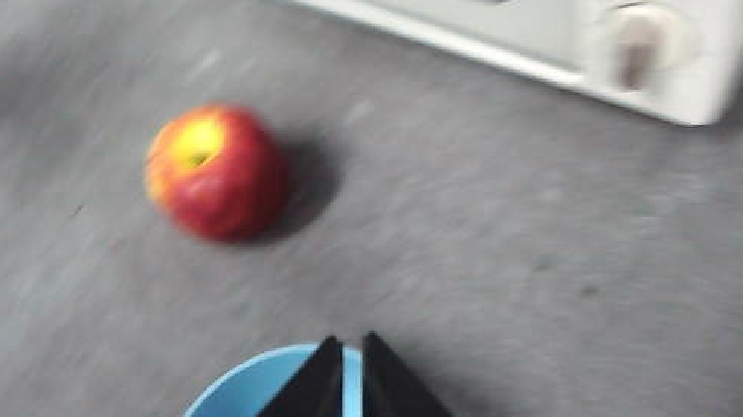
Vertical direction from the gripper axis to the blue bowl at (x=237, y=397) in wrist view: down
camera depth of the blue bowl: 29.5 centimetres
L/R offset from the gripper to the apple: 6.6 centimetres left
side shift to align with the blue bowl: 4.9 centimetres left
